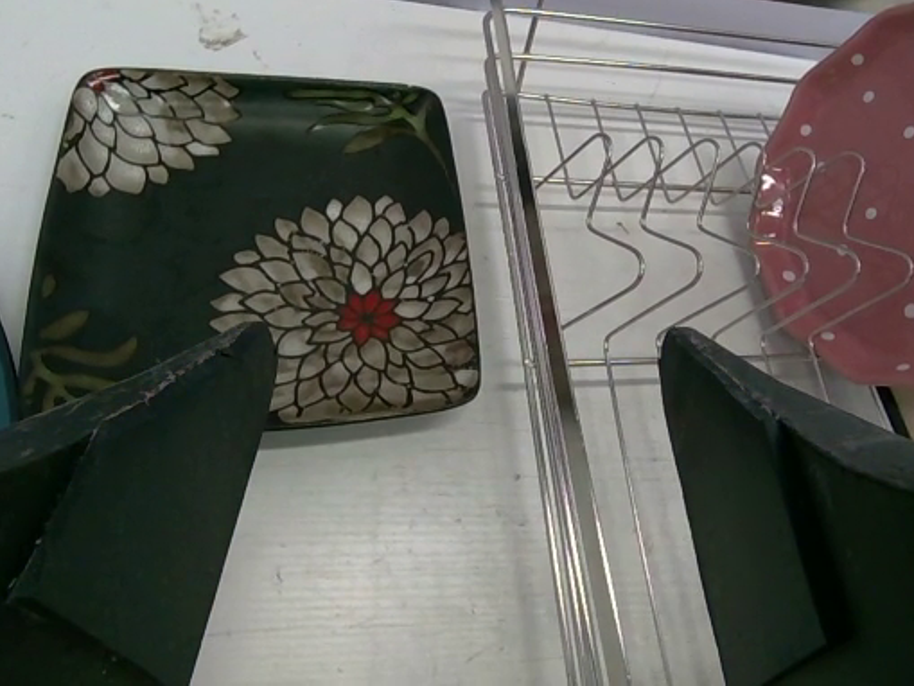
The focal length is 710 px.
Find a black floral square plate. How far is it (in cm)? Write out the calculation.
Location: (218, 202)
Edge pixels: (40, 239), (467, 261)
Size in pixels = √((467 − 40)² + (261 − 239)²) = 428 px
True size ≈ 19.5 cm
Distance = focal length × true size / size in pixels = 710 × 19.5 / 428 = 32.3 cm
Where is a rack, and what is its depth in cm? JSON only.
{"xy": [629, 128], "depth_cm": 46.1}
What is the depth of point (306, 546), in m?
0.296
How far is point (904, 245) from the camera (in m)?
0.347
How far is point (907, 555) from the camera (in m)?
0.061
